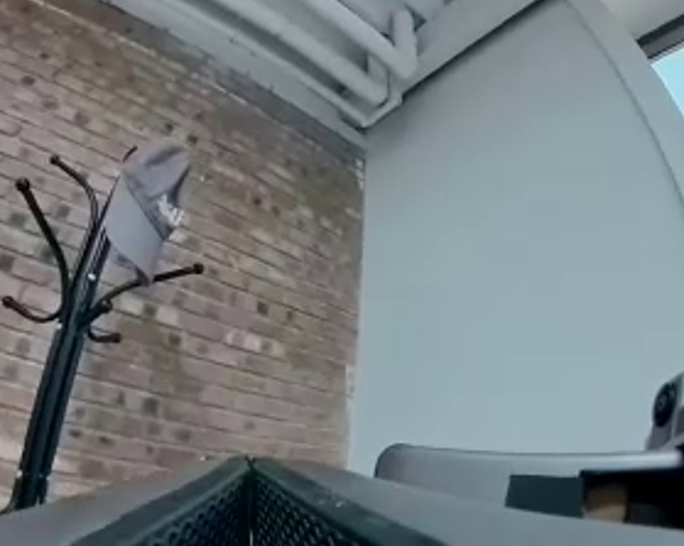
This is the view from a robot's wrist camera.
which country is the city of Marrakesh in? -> Morocco
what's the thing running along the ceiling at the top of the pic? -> Those are white pipes.
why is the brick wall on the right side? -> it's not, it's on the left
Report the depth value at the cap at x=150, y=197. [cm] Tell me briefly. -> Measured from the camera, the cap at x=150, y=197 is 47.1 cm away.
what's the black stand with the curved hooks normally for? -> hanging coats and hats
